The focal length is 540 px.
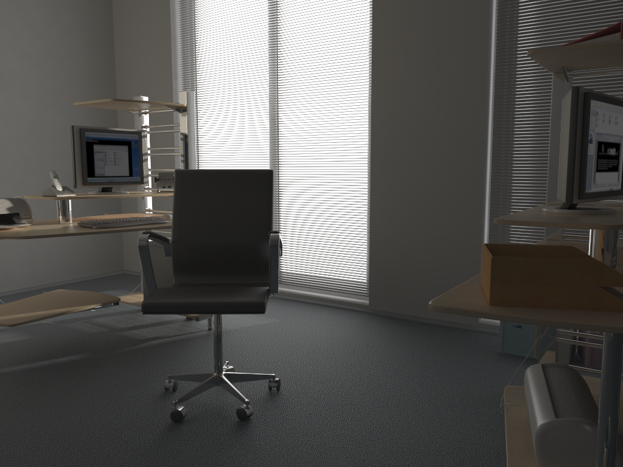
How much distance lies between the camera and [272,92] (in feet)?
14.6

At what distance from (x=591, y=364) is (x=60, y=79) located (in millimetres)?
4673

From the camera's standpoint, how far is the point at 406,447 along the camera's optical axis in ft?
6.70

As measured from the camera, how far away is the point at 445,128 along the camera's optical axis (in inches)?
138

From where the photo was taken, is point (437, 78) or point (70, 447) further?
point (437, 78)

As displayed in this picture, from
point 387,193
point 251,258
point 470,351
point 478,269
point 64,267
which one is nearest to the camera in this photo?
point 251,258

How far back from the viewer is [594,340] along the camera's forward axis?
2832 mm

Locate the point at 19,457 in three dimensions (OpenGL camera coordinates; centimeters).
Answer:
(-107, -82, -198)

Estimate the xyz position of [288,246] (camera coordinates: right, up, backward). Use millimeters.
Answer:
(-190, -106, -4382)

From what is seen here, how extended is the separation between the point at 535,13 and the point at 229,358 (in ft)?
8.82

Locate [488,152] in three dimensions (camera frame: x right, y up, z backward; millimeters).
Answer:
(1136, 516, -3456)

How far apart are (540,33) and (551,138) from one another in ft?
3.85

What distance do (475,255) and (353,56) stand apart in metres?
1.73

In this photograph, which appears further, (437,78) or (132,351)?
(437,78)

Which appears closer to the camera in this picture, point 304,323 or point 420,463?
point 420,463

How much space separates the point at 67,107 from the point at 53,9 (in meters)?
0.84

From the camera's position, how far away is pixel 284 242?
4.41 meters

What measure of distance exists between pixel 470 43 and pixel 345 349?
203 centimetres

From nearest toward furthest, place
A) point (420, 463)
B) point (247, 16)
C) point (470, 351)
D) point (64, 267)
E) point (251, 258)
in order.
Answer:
point (420, 463) → point (251, 258) → point (470, 351) → point (247, 16) → point (64, 267)

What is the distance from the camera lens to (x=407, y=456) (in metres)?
1.98

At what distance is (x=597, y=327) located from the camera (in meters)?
1.11

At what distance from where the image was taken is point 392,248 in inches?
150

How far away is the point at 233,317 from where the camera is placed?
12.5 ft
